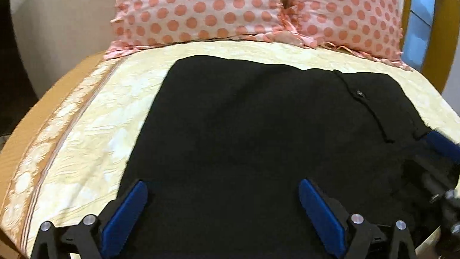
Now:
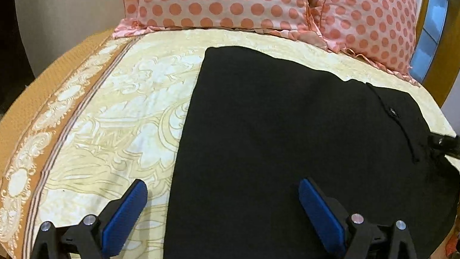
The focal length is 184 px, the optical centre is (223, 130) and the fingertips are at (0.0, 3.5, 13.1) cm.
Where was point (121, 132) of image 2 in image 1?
[102, 137]
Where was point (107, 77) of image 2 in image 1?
[97, 94]
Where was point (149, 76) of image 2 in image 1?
[128, 91]
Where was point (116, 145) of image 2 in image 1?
[97, 148]
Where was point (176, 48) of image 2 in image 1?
[154, 64]
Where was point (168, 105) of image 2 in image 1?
[138, 114]
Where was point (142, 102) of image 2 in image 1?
[120, 113]
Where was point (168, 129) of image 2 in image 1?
[136, 134]
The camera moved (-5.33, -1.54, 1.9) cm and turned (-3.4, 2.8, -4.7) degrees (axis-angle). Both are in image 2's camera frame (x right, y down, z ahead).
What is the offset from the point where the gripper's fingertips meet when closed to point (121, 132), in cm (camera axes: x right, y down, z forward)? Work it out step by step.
Match in image 1: (102, 137)
Lens distortion: too large to triangulate
Depth by eye ~ 14.9 cm
Right of the camera ~ -9.3 cm
Down from the camera ~ 0.2 cm
Offset = (right, down, depth) - fingertips = (-9.3, 0.2, 14.9) - (0.0, 3.5, 13.1) = (-9.3, -3.3, 1.8) cm
Between the fingers? no
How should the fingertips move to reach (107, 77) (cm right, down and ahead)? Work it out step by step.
Match in image 1: (97, 94)
Lens distortion: too large to triangulate
Depth by eye ~ 21.8 cm
Right of the camera ~ -16.7 cm
Down from the camera ~ -7.6 cm
Offset = (right, down, depth) - fingertips = (-16.7, -7.6, 21.8) - (0.0, 3.5, 13.1) = (-16.7, -11.1, 8.7) cm
Between the fingers? no
